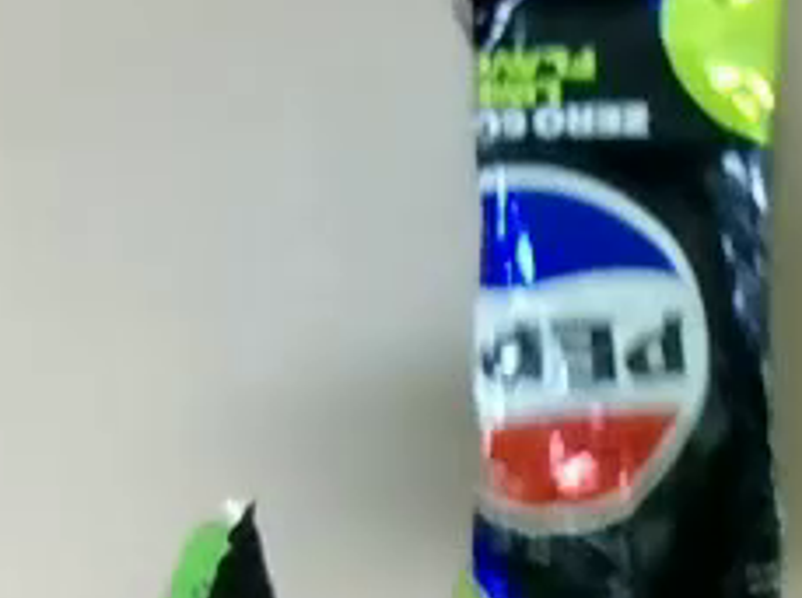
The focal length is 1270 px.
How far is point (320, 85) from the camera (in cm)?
21.1
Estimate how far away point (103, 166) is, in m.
0.216
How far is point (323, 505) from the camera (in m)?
0.220
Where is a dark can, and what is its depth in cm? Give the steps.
Location: (621, 295)
Edge pixels: (478, 292), (768, 292)
Apparent span = 768 − 478 = 290 px
Physical span ≈ 3.8 cm
Distance = focal length × physical span ÷ apparent span = 1270 × 3.8 ÷ 290 = 16.6 cm
